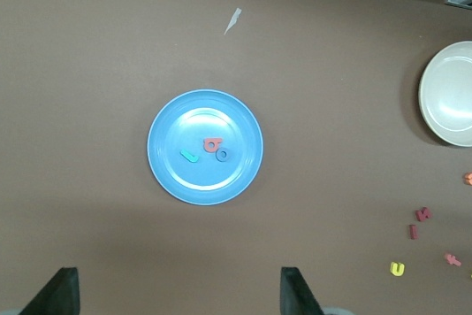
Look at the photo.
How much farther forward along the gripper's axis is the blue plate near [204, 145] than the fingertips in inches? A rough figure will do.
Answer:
17
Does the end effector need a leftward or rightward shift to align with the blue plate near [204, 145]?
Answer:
right
